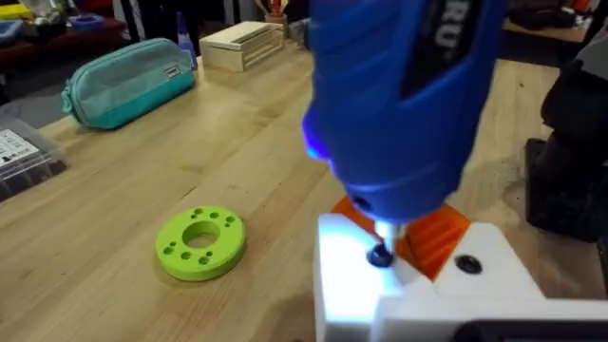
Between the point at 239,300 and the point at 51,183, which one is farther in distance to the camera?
the point at 51,183

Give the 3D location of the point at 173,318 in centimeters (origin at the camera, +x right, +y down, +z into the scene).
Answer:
(-11.3, 12.7, 30.5)

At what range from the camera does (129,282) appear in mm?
333

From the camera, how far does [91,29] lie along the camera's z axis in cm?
134.4

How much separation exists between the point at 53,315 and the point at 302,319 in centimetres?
22.0

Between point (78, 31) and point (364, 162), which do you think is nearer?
point (364, 162)

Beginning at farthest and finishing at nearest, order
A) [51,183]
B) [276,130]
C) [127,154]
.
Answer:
1. [276,130]
2. [127,154]
3. [51,183]

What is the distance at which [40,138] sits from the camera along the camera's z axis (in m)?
0.480

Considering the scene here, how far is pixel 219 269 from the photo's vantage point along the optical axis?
333mm

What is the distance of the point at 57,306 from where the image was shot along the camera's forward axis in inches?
12.31

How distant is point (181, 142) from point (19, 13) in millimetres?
1445

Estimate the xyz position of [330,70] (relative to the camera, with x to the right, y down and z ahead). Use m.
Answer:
(0.008, -0.030, 0.099)

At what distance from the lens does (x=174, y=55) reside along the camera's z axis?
65.3cm

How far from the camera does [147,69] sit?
1.984ft

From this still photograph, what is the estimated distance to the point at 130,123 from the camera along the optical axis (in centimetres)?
57.7

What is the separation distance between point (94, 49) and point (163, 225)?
3.143 metres

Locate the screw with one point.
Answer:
[381,256]

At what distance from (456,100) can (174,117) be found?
0.570 metres
